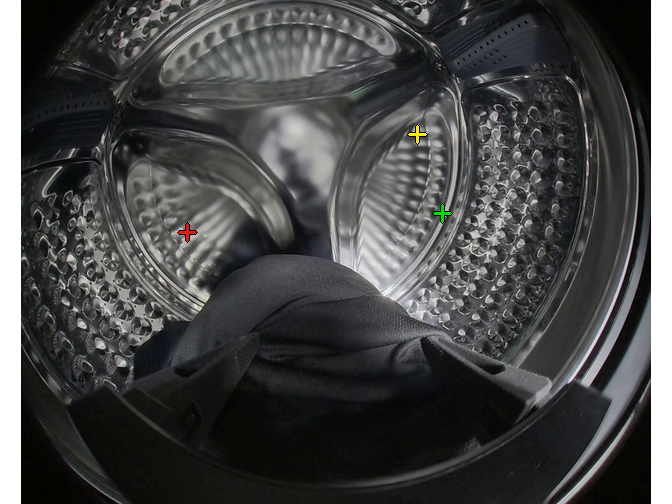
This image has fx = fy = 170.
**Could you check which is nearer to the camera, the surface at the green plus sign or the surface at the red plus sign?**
the surface at the red plus sign

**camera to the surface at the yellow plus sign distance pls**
0.190 m

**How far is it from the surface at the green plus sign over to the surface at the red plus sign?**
0.376 m

